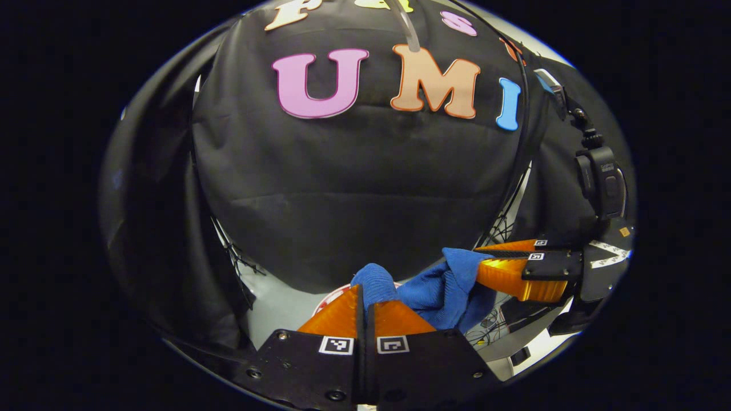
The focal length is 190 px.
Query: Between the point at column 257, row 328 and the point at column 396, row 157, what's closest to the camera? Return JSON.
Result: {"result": "point at column 396, row 157"}
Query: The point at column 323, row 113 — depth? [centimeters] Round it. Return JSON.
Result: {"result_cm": 45}
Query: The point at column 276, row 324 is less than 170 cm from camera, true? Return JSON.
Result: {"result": true}
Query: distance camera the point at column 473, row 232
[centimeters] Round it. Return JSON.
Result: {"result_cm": 75}
